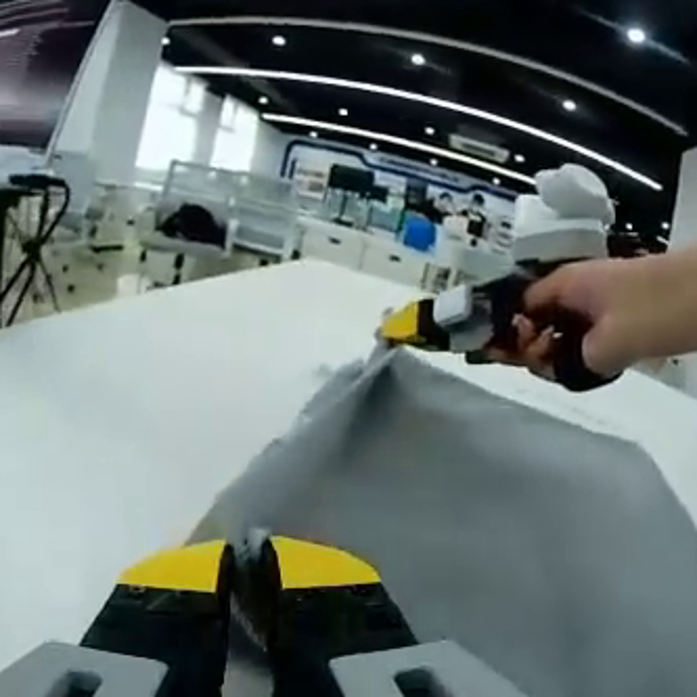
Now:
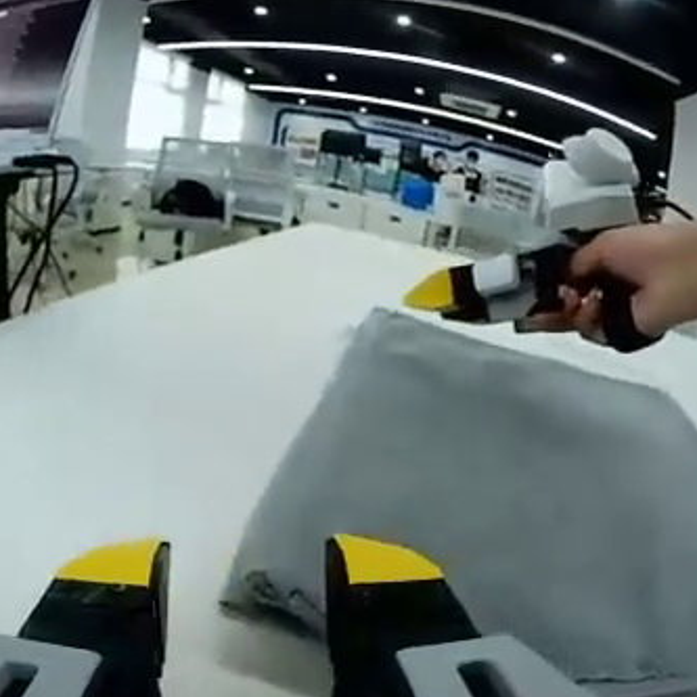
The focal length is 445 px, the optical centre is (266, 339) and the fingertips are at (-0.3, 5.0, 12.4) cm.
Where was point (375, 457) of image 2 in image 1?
[330, 487]
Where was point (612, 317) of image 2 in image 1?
[564, 355]
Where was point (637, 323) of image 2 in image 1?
[586, 360]
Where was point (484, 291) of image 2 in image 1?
[442, 323]
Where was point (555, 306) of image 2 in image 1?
[509, 340]
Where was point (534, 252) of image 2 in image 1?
[489, 283]
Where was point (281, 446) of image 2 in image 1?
[240, 471]
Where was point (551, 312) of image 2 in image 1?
[504, 347]
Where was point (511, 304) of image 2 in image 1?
[468, 337]
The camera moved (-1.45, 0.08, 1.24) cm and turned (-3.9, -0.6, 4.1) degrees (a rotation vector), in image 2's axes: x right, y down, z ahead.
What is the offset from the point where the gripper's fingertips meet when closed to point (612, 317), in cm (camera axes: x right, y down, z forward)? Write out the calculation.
In image 1: (564, 355)
Lens distortion: too large to triangulate
Estimated depth: about 21.9 cm
Right of the camera: about 21.9 cm
Down from the camera: about -1.4 cm
Offset = (right, down, depth) - fingertips = (21.9, -1.4, 21.9) - (-0.3, 5.0, 12.4) = (22.2, -6.4, 9.5) cm
Between the fingers? no
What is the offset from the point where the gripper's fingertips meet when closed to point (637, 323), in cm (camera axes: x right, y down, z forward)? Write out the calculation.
In image 1: (586, 360)
Lens distortion: too large to triangulate
Estimated depth: about 19.9 cm
Right of the camera: about 22.4 cm
Down from the camera: about -1.0 cm
Offset = (right, down, depth) - fingertips = (22.4, -1.0, 19.9) - (-0.3, 5.0, 12.4) = (22.7, -6.0, 7.5) cm
Between the fingers? no
